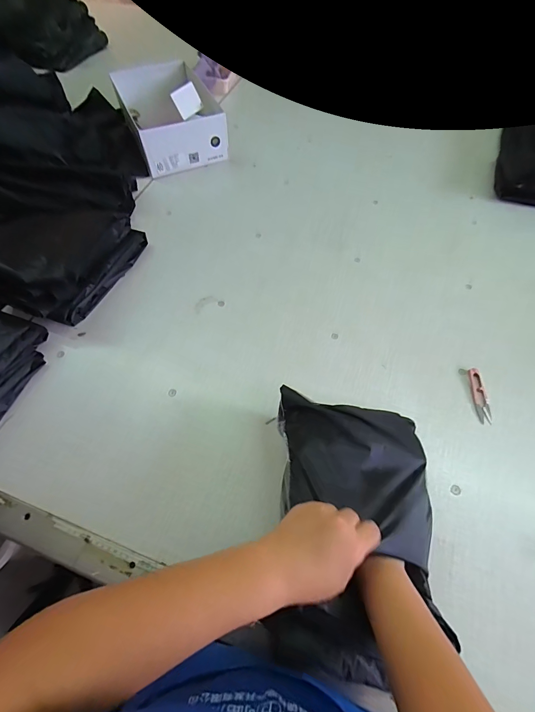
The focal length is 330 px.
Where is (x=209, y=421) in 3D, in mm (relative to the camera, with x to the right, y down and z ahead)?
(-102, 113, 573)

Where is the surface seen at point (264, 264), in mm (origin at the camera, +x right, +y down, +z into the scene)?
(-6, -214, 771)

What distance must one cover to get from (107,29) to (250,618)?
2.301 metres

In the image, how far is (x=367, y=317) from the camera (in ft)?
2.239

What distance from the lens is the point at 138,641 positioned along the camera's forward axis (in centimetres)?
25.3

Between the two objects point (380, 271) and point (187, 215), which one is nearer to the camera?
point (380, 271)

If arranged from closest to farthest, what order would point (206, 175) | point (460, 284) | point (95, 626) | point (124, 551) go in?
point (95, 626) → point (124, 551) → point (460, 284) → point (206, 175)

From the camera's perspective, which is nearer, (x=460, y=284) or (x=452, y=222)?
(x=460, y=284)

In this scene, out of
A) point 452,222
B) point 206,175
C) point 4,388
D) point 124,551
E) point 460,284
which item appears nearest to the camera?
point 124,551

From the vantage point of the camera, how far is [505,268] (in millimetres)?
745

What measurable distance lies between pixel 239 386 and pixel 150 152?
0.732 metres

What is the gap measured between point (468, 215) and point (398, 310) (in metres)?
0.394

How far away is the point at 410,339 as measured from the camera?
0.648 metres

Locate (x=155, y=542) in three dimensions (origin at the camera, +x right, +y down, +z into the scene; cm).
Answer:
(-16.3, 27.2, 47.8)

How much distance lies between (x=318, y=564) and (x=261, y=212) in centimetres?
80.1

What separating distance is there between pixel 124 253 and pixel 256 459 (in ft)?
1.762

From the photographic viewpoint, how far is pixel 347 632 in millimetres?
364

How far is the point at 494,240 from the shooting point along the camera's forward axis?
0.793 m

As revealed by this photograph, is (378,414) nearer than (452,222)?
Yes

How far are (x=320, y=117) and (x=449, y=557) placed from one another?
1247 mm

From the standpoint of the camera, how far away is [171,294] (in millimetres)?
704

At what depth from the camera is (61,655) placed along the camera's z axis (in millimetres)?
230

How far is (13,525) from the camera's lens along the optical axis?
1.611 ft
